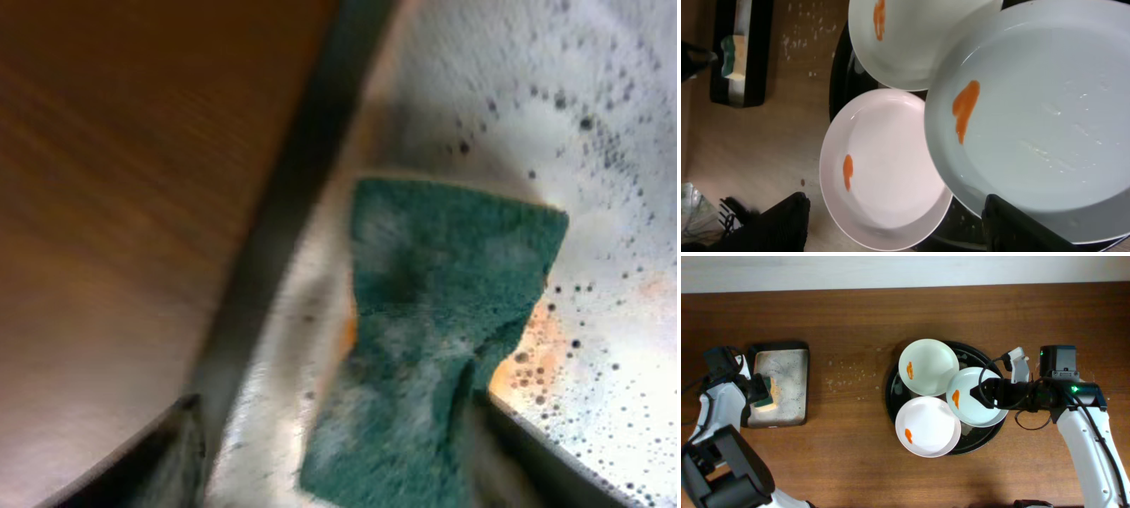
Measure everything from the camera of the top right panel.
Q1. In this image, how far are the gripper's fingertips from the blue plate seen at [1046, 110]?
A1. roughly 7.1 inches

